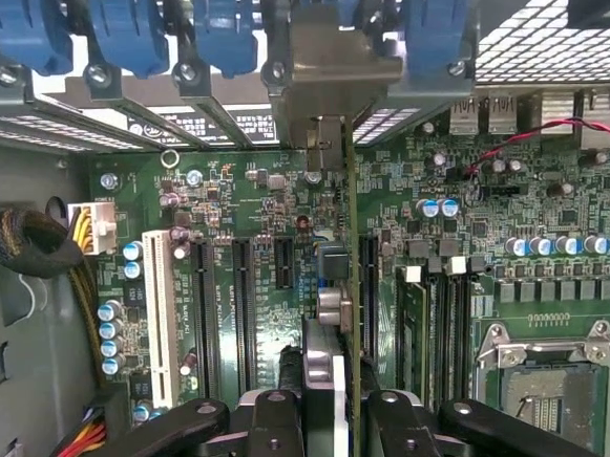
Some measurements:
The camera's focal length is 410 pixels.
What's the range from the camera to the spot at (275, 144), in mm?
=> 197 mm
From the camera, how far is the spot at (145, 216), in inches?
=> 8.0 in
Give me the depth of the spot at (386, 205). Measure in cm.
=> 20.6 cm
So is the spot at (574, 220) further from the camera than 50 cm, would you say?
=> No
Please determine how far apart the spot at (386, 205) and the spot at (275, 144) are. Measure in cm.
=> 6.2 cm
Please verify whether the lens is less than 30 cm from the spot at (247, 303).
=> Yes
